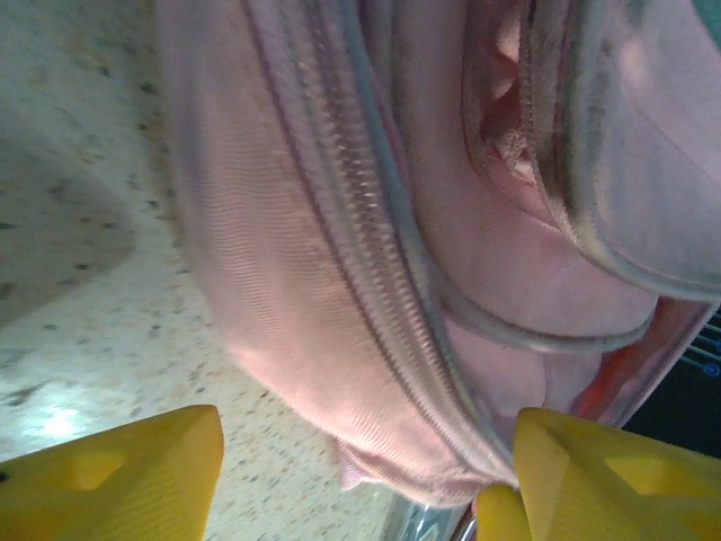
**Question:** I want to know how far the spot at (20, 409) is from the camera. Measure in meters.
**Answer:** 0.103

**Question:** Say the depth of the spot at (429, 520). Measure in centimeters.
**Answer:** 29.8

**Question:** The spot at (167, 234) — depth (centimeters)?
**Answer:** 11.2

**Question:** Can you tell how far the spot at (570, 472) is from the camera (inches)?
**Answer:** 2.7

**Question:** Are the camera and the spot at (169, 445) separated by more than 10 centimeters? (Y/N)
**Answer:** N.

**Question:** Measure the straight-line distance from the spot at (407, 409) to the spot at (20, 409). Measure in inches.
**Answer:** 3.6

